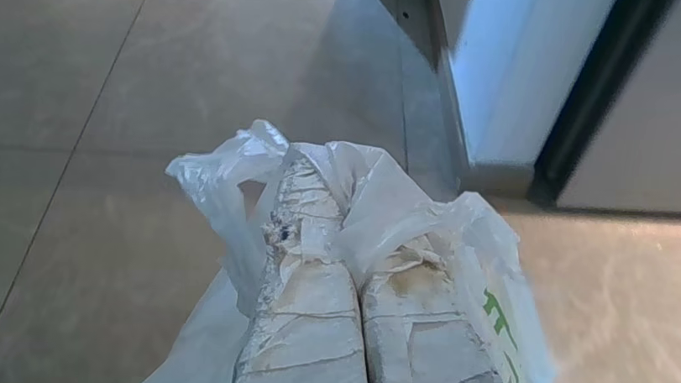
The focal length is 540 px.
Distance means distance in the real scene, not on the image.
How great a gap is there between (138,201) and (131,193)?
25 millimetres

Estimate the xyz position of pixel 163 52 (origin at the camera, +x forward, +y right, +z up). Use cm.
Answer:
(118.4, -39.8, 31.0)

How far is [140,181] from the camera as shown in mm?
946

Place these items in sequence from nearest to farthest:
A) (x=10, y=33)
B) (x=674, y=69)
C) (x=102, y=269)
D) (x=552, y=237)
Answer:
(x=674, y=69) < (x=102, y=269) < (x=552, y=237) < (x=10, y=33)

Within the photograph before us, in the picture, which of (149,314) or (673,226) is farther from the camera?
(673,226)

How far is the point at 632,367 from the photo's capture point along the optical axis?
793 mm

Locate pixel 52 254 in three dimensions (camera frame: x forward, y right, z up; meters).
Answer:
(0.838, -0.467, -0.101)

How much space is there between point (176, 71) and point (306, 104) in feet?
0.971

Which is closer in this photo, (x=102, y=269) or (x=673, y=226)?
(x=102, y=269)

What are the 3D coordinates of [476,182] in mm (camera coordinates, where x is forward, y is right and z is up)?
(958, 230, 15)

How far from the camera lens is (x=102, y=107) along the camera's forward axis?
3.480ft

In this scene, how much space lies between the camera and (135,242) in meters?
0.864

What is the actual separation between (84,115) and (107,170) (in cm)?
16.8

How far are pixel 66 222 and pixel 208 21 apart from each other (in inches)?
24.35

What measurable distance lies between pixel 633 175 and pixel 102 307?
2.756 feet

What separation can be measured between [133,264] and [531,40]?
2.192 ft

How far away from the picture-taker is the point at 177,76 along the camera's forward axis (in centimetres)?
113.6

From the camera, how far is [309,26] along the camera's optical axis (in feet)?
4.182

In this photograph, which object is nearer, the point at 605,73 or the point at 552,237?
the point at 605,73

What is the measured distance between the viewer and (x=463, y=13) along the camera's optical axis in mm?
1039

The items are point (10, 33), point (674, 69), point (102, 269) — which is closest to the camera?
point (674, 69)

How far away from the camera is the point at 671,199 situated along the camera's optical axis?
92.7cm

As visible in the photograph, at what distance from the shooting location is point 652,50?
70.0 centimetres
